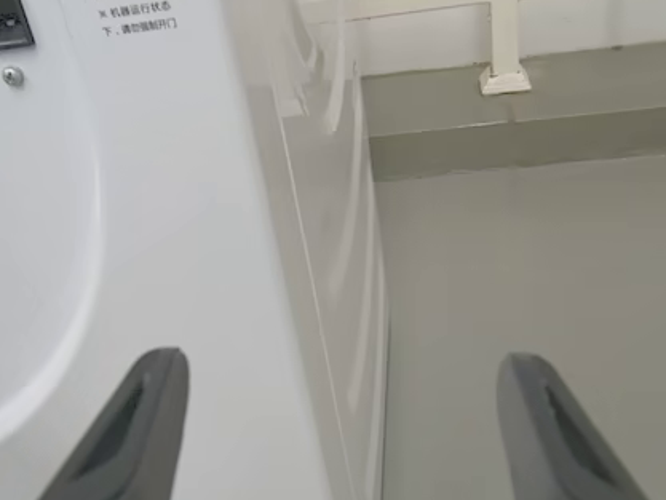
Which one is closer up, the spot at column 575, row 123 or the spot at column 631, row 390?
the spot at column 631, row 390

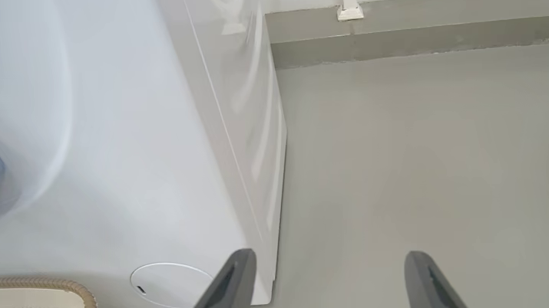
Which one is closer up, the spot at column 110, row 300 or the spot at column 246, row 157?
the spot at column 246, row 157

